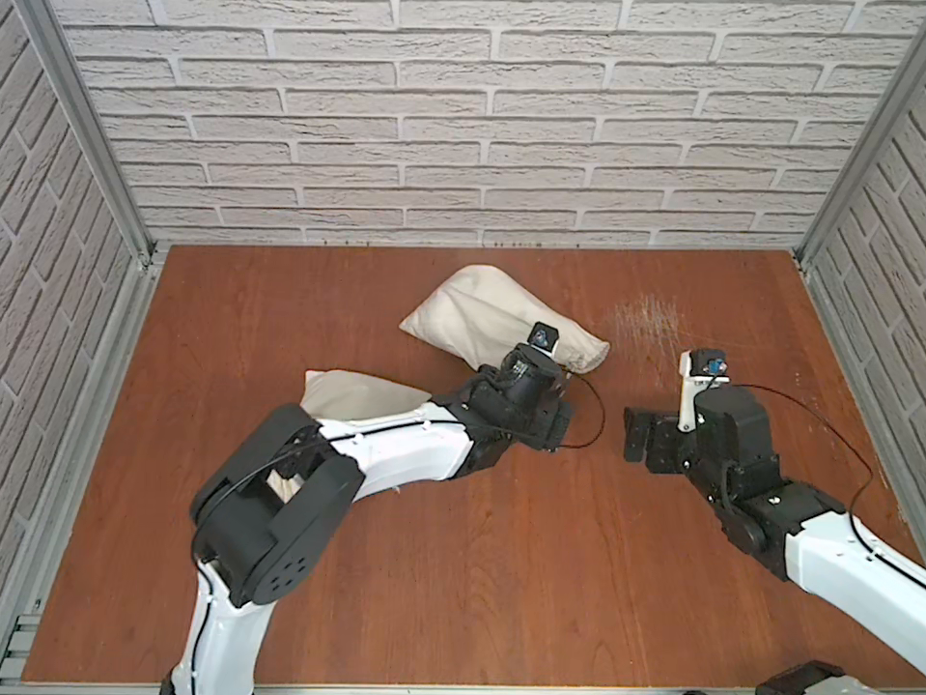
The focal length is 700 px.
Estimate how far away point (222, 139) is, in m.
1.095
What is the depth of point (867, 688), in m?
0.625
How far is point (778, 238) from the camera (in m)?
1.254
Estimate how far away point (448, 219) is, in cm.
122.2
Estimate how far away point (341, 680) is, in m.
0.800
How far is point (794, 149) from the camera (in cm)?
111.2
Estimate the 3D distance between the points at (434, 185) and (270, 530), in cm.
76.1
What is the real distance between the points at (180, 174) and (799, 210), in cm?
104.6
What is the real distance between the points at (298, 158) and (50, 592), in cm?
69.7
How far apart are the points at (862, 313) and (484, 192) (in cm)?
64.3
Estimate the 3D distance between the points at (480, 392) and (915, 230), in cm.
70.9
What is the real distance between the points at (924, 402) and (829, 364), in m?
0.141
